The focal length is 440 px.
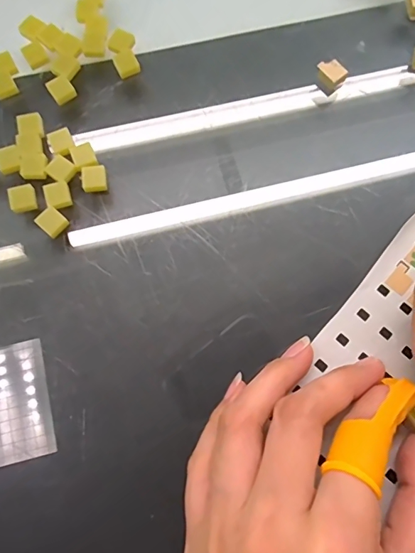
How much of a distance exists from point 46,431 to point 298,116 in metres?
2.062

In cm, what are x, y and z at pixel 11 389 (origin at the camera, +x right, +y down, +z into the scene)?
(-103.0, 59.2, 231.4)

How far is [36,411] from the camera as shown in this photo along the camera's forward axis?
2.313 m

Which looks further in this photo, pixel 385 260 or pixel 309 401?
pixel 385 260

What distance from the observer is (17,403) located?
2299 millimetres

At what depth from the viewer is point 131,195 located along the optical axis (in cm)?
102.3

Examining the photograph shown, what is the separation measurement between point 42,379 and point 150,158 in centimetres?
176.1

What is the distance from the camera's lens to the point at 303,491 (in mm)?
140

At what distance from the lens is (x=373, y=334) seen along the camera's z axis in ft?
0.618

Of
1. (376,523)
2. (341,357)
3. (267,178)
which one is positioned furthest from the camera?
(267,178)

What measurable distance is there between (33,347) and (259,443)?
8.063 feet

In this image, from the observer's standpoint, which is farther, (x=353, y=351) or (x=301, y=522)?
(x=353, y=351)

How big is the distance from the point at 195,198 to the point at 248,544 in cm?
94.9

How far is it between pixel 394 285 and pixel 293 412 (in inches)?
3.19

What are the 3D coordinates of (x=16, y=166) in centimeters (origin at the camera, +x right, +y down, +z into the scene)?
(-8.7, -5.0, 20.0)

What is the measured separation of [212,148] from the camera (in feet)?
3.308

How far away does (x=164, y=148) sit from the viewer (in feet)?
3.304

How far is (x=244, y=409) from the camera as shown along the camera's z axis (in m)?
0.158

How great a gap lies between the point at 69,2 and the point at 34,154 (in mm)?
1116

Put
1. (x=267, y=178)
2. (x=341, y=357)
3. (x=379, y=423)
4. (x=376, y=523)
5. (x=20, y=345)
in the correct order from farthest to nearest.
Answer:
(x=20, y=345)
(x=267, y=178)
(x=341, y=357)
(x=379, y=423)
(x=376, y=523)

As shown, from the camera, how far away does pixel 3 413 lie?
2270mm

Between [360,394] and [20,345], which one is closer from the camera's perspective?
[360,394]

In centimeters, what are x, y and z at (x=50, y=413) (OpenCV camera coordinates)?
(-83.2, 72.6, 233.6)
